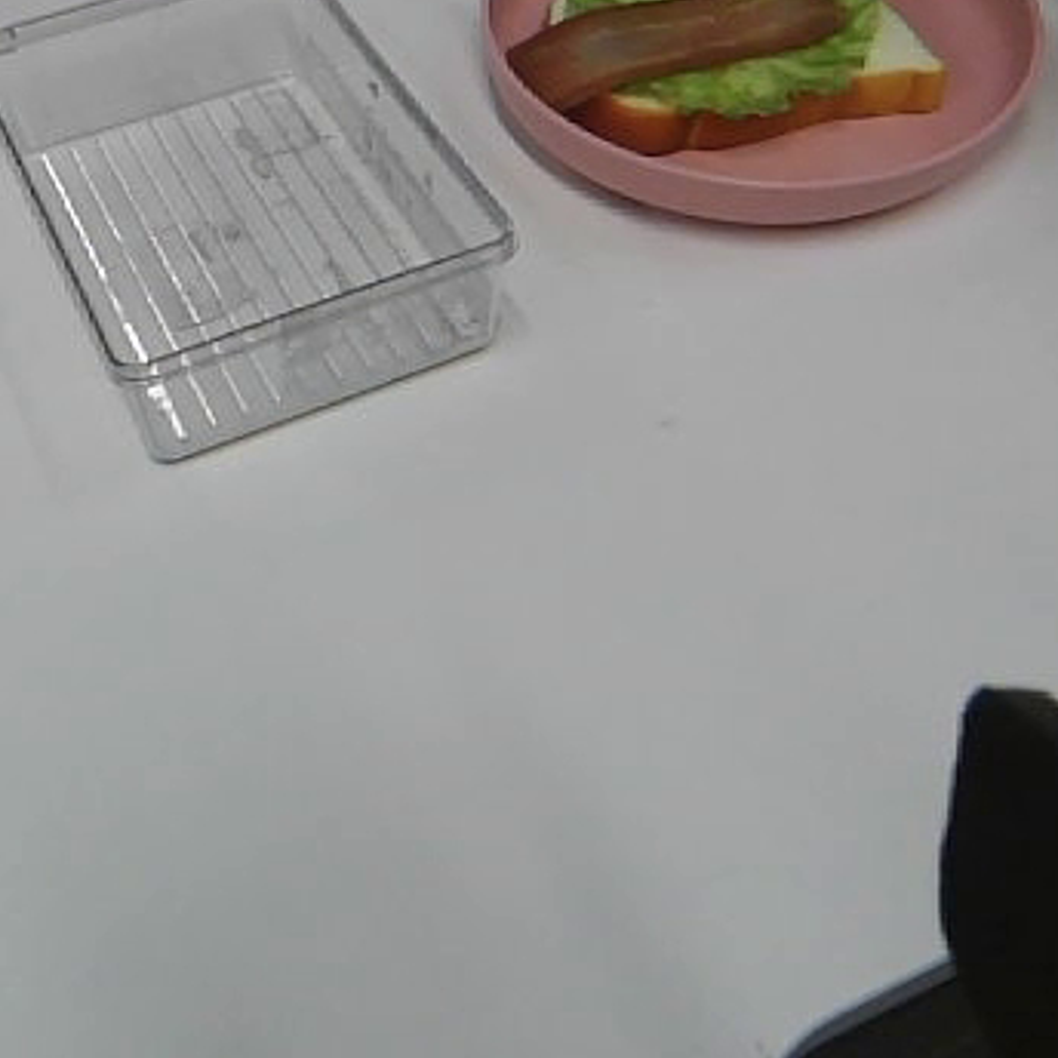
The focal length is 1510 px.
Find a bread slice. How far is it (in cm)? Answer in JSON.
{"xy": [902, 78], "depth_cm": 56.2}
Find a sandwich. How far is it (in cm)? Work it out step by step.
Pixel: (699, 38)
Edges: (508, 54), (907, 21)
Apparent span = √((907 − 508)² + (54 − 21)²) = 400 px
Actual span ≈ 15.2 cm
Depth = focal length × actual span ÷ apparent span = 1510 × 15.2 ÷ 400 = 57.4 cm
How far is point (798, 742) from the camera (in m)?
0.40
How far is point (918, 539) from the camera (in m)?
0.45
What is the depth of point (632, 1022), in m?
0.36
